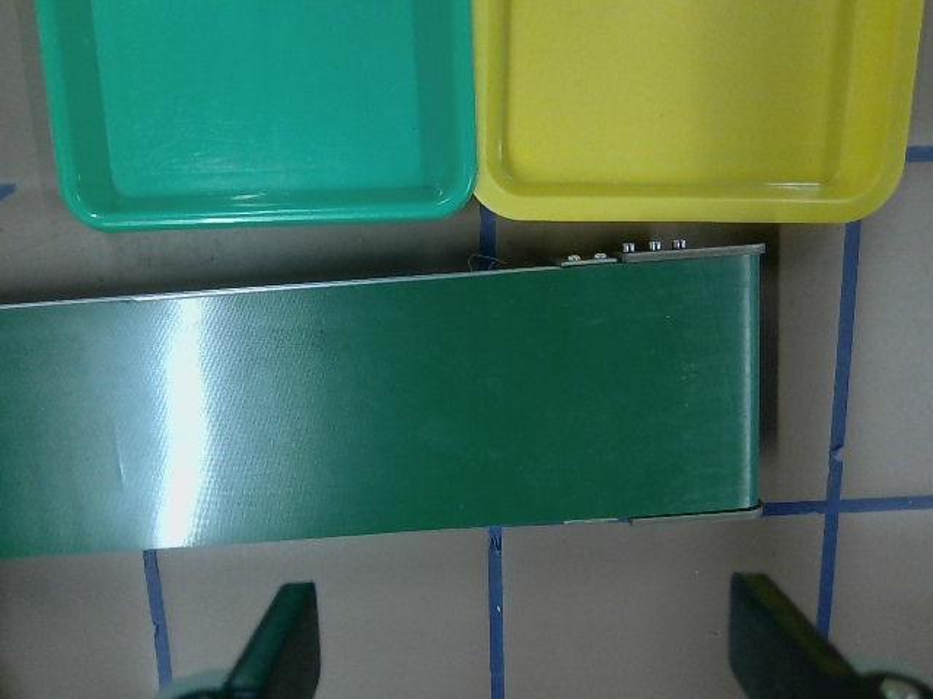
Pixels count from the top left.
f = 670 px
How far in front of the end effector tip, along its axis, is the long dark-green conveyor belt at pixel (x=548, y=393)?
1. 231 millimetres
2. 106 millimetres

1

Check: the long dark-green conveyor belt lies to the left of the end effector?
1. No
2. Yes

1

